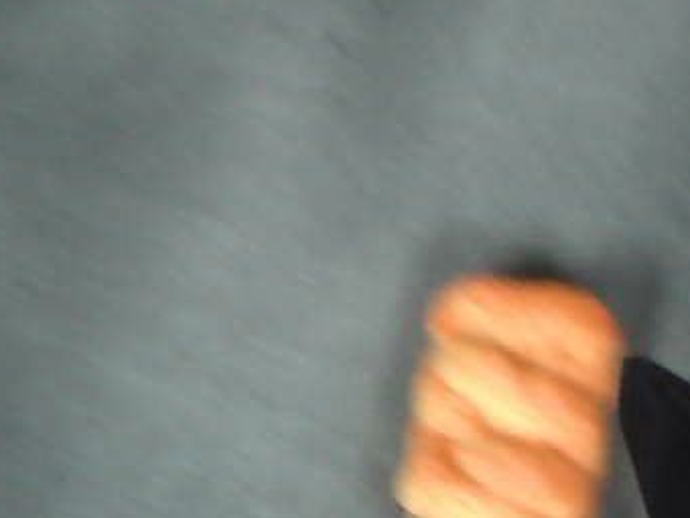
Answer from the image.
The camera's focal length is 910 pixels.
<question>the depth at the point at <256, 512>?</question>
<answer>around 32.7 centimeters</answer>
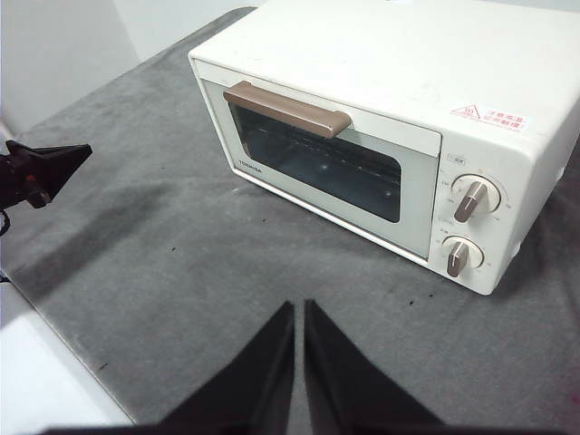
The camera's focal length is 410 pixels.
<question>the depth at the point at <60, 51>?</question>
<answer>around 131.0 centimeters</answer>
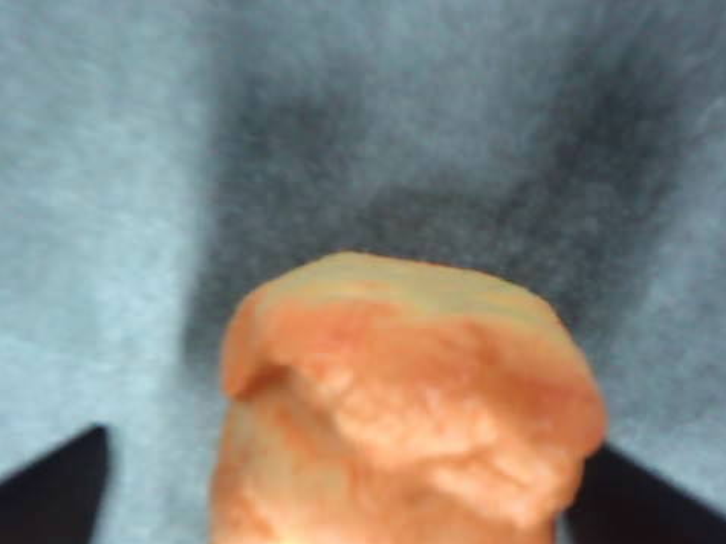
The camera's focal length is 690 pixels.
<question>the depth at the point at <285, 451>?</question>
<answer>around 10.0 centimeters</answer>
